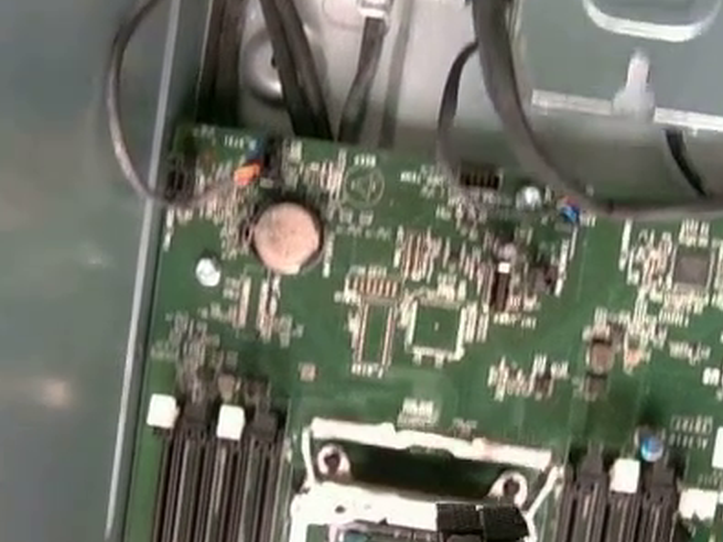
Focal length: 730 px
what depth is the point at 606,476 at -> Approx. 21.0 centimetres
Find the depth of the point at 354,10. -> Approx. 23.4 centimetres
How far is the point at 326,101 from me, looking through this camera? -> Approx. 23.6 centimetres
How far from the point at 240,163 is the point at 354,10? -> Approx. 6.4 centimetres
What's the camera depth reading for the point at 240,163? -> Approx. 22.6 centimetres
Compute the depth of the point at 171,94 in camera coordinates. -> Approx. 22.2 centimetres
